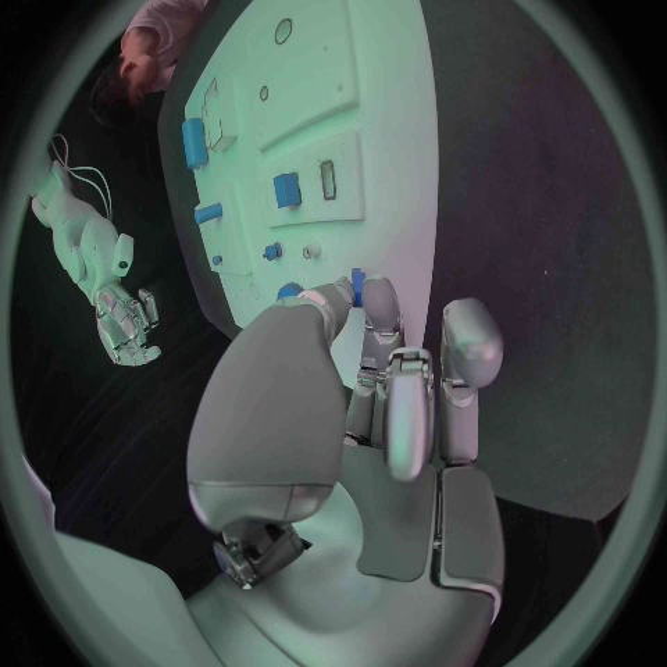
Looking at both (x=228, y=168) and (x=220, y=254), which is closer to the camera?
(x=228, y=168)

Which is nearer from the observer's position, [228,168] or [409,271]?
[409,271]

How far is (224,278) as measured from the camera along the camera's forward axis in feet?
1.13

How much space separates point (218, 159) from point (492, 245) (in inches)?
12.55

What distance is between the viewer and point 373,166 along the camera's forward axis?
10.8 centimetres

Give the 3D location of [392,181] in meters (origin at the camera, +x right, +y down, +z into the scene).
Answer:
(0.037, -0.081, 0.106)

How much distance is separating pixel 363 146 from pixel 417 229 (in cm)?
6.0

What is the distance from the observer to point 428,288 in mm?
127

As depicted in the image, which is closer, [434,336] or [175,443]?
[434,336]

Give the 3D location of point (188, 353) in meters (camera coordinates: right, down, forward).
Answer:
(-0.960, 0.100, 0.998)

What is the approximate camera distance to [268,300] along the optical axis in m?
0.27

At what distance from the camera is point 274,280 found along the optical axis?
0.783ft

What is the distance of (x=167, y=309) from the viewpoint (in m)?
0.77

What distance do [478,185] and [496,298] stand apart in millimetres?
60

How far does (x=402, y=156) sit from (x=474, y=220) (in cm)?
5.5

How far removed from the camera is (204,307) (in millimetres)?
587

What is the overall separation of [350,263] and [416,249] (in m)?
0.06

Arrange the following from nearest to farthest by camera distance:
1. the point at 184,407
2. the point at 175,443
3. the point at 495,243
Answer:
the point at 495,243 < the point at 175,443 < the point at 184,407

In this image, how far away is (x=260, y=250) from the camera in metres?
0.23

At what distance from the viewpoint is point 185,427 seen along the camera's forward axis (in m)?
0.63

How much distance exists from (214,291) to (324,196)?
0.43m

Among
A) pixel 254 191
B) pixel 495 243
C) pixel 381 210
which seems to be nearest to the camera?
pixel 495 243

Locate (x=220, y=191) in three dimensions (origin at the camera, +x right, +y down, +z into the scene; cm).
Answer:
(-15.8, -15.7, 20.0)
